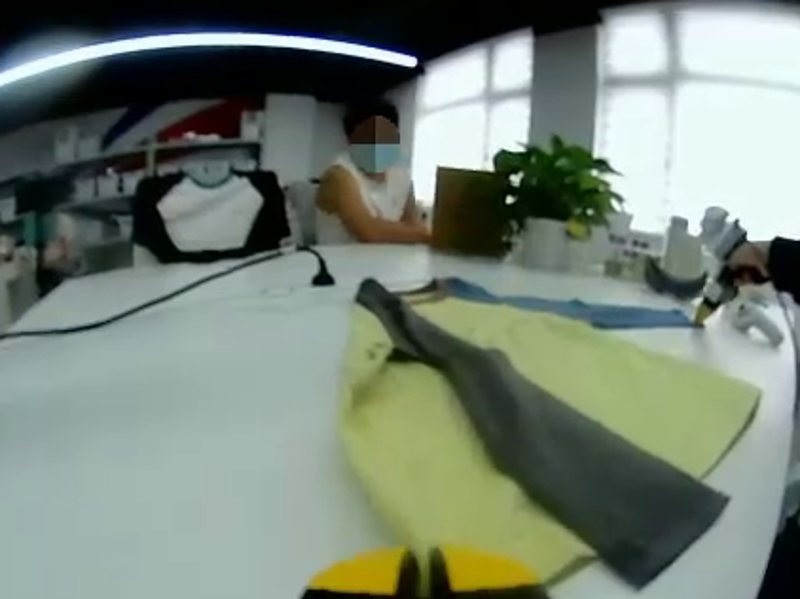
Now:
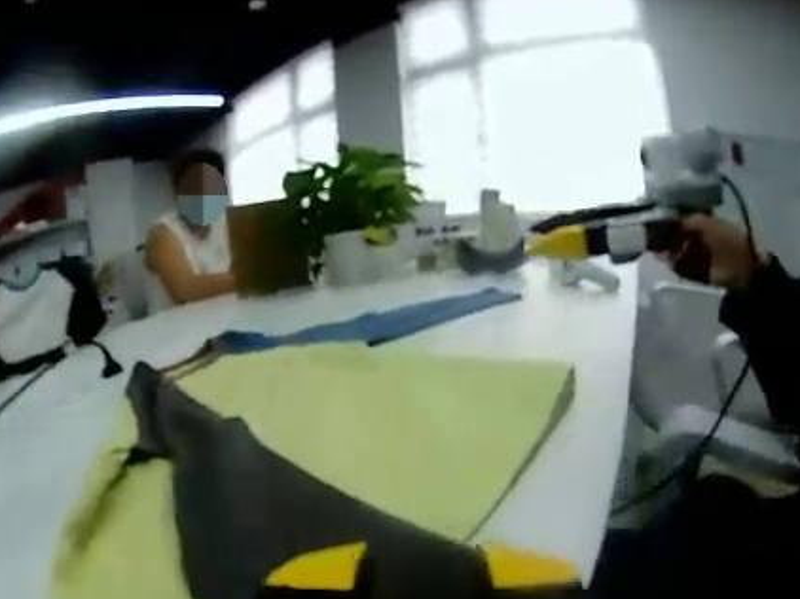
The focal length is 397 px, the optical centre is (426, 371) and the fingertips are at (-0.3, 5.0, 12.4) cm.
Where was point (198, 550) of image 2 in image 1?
[501, 443]
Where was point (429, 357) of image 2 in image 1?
[646, 350]
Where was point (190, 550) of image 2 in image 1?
[493, 442]
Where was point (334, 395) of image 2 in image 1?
[572, 357]
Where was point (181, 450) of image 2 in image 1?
[454, 361]
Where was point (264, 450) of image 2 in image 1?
[529, 383]
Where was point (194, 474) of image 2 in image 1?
[481, 383]
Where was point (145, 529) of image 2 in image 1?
[426, 418]
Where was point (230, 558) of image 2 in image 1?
[533, 455]
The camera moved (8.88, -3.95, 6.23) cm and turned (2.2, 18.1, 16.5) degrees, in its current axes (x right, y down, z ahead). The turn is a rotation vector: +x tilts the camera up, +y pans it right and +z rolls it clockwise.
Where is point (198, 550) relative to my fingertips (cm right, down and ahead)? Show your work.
Match in image 1: (501, 443)
Lens distortion: too large to triangulate
Depth ≈ 14.6 cm
Right of the camera ≈ -10.5 cm
Down from the camera ≈ 8.2 cm
Offset = (right, down, depth) - fingertips = (-10.5, 8.2, 14.6) - (-0.3, 5.0, 12.4) = (-10.2, 3.2, 2.2) cm
Between the fingers? no
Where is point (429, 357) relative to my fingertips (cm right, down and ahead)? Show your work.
Match in image 1: (646, 350)
Lens distortion: too large to triangulate
Depth ≈ 35.1 cm
Right of the camera = (x - centre x) × depth / focal length = (429 - 426) × 35.1 / 397 = 0.3 cm
Down from the camera = (y - centre y) × depth / focal length = (357 - 371) × 35.1 / 397 = -1.2 cm
Offset = (right, down, depth) - fingertips = (0.3, -1.2, 35.1) - (-0.3, 5.0, 12.4) = (0.6, -6.2, 22.7) cm
Between the fingers? no
